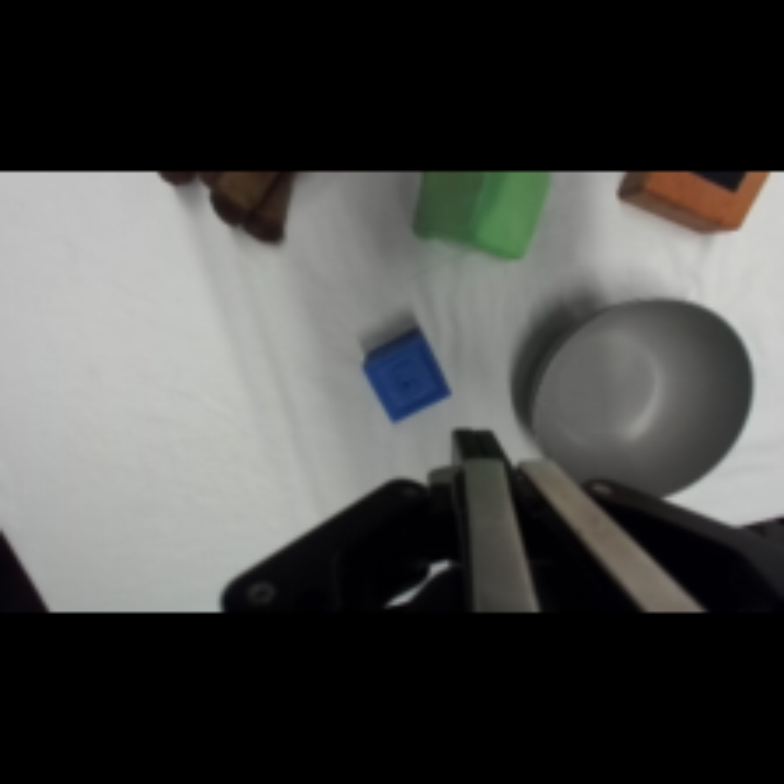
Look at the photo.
With the gripper opened to 3 centimetres, will the blue cube fit between the fingers? Answer yes or no. Answer: no
Which is closer: the blue cube, the grey bowl? Answer: the blue cube
